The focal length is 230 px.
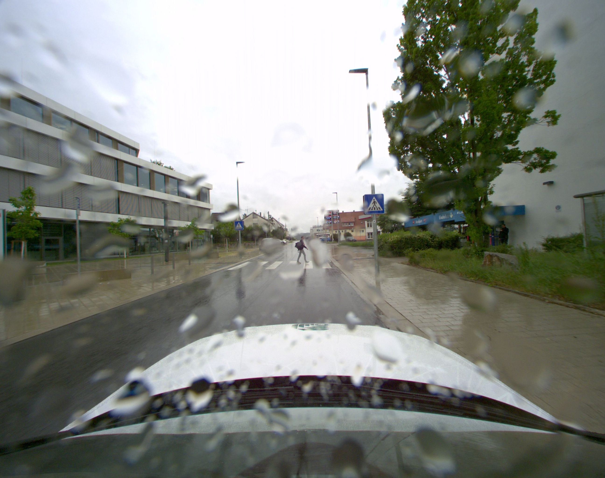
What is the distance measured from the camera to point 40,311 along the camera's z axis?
5138 millimetres

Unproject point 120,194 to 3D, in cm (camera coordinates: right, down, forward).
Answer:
(-2491, -568, 3019)

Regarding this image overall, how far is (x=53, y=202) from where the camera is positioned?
77.9ft

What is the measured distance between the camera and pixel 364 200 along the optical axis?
28.3ft

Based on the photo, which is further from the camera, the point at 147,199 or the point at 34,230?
the point at 147,199

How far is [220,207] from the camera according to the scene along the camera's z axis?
18.2 meters

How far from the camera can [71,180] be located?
2500 cm

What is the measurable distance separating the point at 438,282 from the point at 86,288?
12568 millimetres

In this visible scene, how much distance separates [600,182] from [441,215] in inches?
539

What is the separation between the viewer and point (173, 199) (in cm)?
3837

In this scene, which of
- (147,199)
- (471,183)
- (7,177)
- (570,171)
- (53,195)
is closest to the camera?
(471,183)

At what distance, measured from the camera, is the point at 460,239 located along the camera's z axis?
15.2m

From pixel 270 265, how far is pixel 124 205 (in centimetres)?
2922

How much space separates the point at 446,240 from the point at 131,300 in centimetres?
1688

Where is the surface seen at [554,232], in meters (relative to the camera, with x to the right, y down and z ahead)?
(13.42, -0.28, 12.26)

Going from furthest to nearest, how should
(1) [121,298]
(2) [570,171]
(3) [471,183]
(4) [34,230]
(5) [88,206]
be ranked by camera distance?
(5) [88,206]
(4) [34,230]
(2) [570,171]
(3) [471,183]
(1) [121,298]

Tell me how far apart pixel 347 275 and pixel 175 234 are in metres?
16.5

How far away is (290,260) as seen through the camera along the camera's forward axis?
615 inches

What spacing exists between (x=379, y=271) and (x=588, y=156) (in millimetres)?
11700

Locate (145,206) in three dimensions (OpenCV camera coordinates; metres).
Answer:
(-24.01, -4.58, 33.60)

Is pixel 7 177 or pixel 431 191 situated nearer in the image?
pixel 7 177

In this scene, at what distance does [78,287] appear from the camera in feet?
28.2
